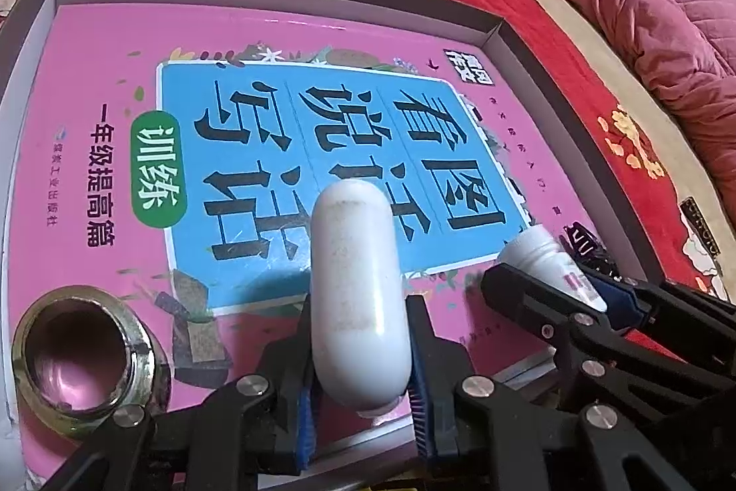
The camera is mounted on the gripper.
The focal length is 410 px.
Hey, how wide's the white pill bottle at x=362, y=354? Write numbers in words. two centimetres
